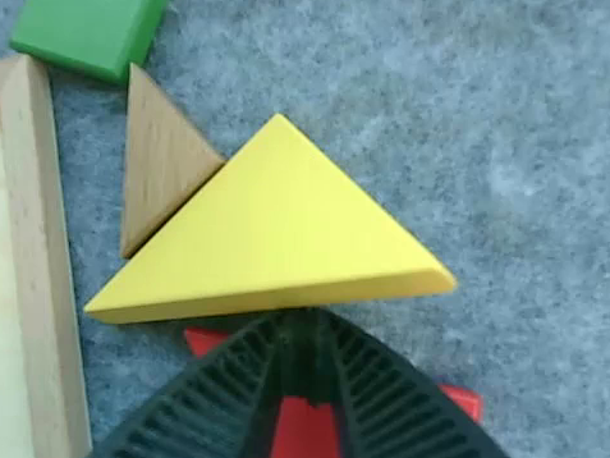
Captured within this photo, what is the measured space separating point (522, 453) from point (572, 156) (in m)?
0.066

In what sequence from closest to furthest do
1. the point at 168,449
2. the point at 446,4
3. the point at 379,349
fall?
the point at 168,449 → the point at 379,349 → the point at 446,4

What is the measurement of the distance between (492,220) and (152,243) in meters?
0.075

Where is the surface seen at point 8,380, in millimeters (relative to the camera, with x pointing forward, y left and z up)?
(152, 74, -38)

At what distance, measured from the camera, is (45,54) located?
0.499 ft

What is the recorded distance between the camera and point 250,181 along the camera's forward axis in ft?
0.396

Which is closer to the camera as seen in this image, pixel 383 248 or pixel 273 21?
pixel 383 248

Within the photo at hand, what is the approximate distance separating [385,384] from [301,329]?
23 millimetres

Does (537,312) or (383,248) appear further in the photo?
(537,312)

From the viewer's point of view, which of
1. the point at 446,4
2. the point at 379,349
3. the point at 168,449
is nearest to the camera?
the point at 168,449

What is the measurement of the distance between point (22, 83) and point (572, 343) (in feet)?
0.483

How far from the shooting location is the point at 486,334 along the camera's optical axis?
0.418 ft

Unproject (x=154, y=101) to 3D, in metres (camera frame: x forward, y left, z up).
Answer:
(0.142, 0.037, 0.031)

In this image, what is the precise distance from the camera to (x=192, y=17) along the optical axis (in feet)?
0.499

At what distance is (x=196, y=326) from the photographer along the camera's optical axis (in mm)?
142

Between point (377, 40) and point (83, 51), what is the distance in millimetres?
74

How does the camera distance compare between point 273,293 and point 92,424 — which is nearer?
point 273,293

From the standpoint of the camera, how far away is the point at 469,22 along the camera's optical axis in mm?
134

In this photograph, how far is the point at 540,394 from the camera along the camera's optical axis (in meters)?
0.123

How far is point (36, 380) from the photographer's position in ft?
0.467

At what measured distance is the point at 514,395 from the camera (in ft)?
0.409

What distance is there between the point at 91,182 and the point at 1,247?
0.029m

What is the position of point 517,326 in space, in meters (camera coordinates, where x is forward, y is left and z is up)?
(0.126, -0.047, -0.022)
